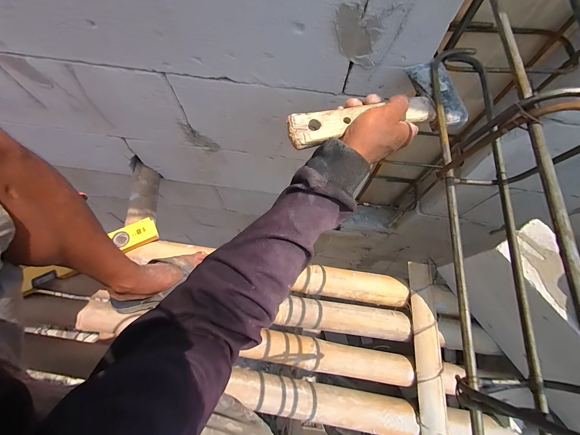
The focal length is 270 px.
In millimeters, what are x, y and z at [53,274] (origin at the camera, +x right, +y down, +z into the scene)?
(-502, 122, 563)

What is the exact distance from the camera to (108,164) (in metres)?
0.763

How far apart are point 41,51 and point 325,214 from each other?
535mm

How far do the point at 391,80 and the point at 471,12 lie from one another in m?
0.110

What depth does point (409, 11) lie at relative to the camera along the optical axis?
0.309 meters

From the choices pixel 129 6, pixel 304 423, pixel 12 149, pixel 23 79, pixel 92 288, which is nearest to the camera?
pixel 12 149

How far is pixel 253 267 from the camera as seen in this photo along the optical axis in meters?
0.274

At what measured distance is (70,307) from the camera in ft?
1.865

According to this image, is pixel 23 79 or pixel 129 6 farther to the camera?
pixel 23 79

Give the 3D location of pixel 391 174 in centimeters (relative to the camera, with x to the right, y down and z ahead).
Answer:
(30.6, -13.0, 79.7)

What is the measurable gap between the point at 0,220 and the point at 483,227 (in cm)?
101.2

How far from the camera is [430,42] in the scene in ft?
1.106

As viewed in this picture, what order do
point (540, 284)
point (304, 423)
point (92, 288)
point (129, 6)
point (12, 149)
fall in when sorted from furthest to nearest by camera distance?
1. point (304, 423)
2. point (92, 288)
3. point (540, 284)
4. point (129, 6)
5. point (12, 149)

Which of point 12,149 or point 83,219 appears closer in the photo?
point 12,149

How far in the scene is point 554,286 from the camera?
0.405 meters

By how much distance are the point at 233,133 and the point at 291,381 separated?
20.34 inches

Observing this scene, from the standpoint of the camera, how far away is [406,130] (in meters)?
0.301

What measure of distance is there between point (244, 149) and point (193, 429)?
51.3 centimetres

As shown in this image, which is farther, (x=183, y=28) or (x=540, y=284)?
(x=540, y=284)

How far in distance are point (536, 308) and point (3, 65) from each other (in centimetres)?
99.8

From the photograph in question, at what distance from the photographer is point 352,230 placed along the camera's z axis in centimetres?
99.4

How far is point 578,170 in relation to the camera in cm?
49.9

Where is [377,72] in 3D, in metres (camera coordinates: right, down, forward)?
(0.126, -0.209, 0.383)
